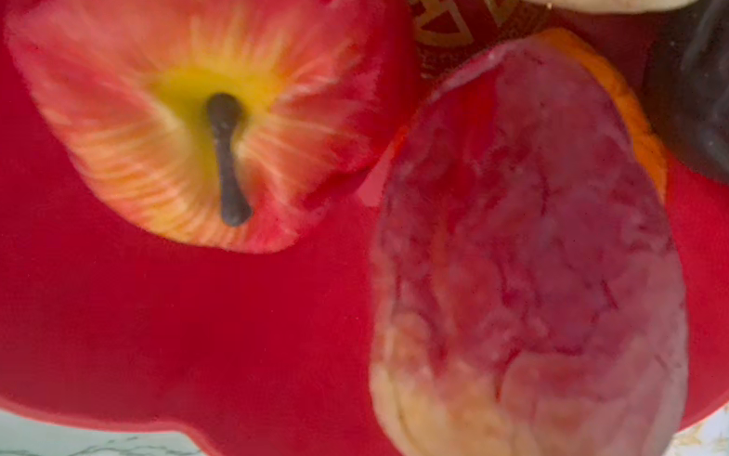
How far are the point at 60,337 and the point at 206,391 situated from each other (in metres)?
0.032

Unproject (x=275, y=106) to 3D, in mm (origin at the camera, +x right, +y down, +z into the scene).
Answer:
(-13, -19, 111)

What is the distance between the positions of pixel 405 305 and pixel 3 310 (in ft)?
0.353

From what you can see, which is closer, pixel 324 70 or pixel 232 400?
pixel 324 70

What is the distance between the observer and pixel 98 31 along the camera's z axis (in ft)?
0.342

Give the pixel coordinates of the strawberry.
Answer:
[527,277]

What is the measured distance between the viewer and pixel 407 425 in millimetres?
84

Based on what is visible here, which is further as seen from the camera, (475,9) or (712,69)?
(475,9)

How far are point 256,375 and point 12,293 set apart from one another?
0.174 feet

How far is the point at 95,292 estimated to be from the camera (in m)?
0.169

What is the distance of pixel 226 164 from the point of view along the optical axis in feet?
0.376

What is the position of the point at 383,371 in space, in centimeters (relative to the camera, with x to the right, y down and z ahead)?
(0.3, 1.8, 8.8)

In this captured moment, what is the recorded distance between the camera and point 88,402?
0.536ft

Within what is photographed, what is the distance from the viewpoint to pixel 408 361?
0.083 m

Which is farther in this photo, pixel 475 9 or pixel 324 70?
pixel 475 9

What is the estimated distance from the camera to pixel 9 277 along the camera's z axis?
0.161 metres

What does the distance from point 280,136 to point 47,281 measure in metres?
0.079

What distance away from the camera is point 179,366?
17.1 cm
